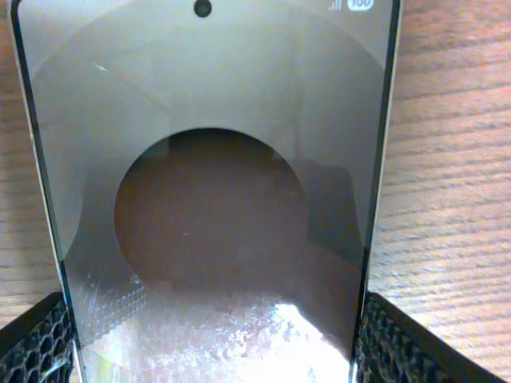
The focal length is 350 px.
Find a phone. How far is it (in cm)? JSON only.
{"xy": [208, 101], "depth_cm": 7.1}
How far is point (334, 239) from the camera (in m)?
0.08
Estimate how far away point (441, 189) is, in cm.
8.7
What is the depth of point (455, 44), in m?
0.08
